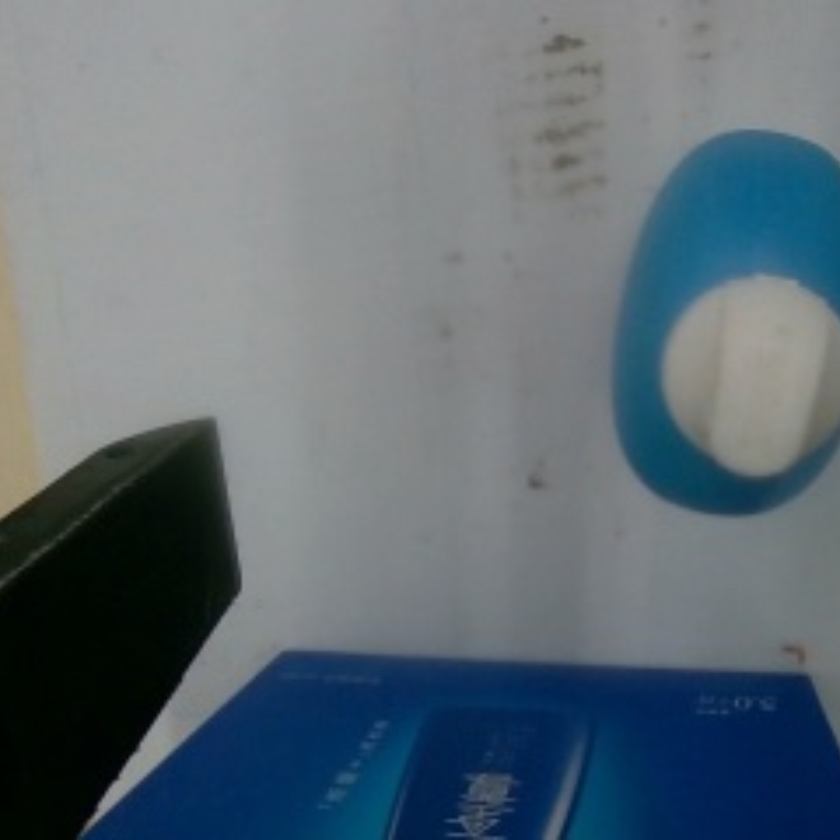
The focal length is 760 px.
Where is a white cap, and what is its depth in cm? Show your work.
Position in the image: (757, 358)
Edge pixels: (692, 305), (825, 439)
Apparent size = sqrt((825 - 692)^2 + (439 - 305)^2) = 189 px
True size: about 3.2 cm
Depth = focal length * true size / apparent size = 760 * 3.2 / 189 = 12.9 cm
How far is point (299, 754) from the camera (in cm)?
28.1
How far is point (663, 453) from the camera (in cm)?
15.0
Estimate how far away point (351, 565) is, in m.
0.355
